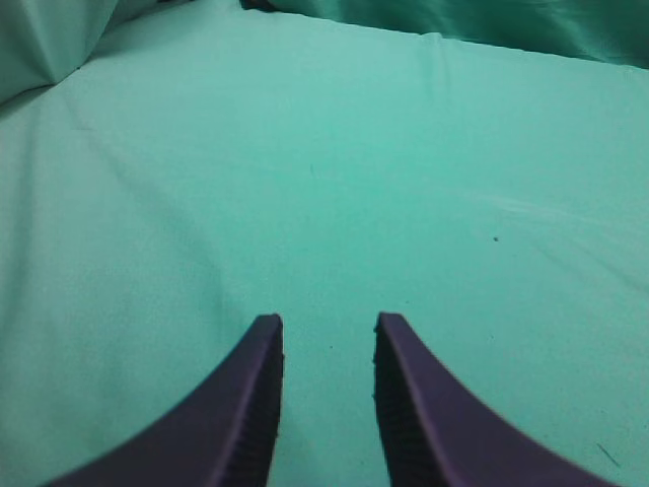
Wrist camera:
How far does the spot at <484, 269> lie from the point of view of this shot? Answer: 32.4 cm from the camera.
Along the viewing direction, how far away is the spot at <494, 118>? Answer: About 47.4 cm.
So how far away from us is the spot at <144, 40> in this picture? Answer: I'd say 51.8 cm.
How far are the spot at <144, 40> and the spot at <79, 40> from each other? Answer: About 7.0 cm, straight-line.
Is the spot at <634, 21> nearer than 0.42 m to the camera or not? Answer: nope
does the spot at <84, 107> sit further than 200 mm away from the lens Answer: yep
